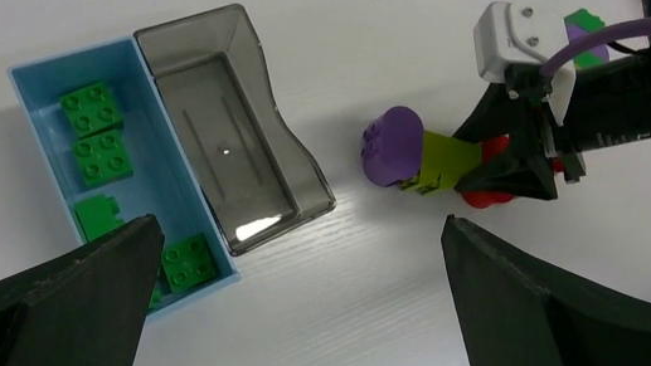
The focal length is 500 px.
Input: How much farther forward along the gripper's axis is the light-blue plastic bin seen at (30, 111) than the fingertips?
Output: 0.135 metres along the approach axis.
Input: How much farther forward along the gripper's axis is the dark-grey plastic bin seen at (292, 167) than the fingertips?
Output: 0.174 metres along the approach axis.
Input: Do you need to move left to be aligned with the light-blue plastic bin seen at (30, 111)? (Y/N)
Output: Y
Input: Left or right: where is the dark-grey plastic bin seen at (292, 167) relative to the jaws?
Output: Hmm, left.
